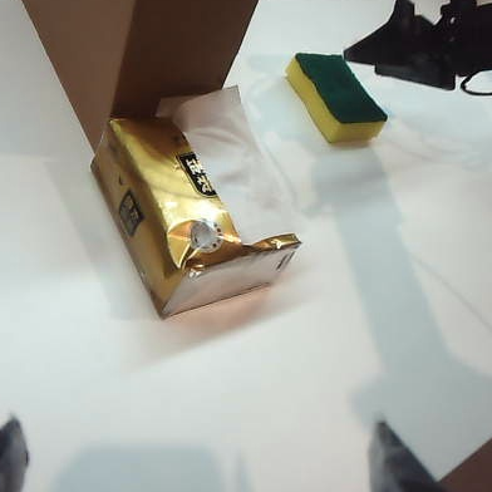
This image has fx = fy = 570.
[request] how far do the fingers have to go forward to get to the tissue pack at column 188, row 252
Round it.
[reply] Something like 9 inches.
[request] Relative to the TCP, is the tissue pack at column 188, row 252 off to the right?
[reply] nope
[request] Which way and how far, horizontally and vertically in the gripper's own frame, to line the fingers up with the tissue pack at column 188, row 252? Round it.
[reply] Shift 1 inch left and 5 inches down.
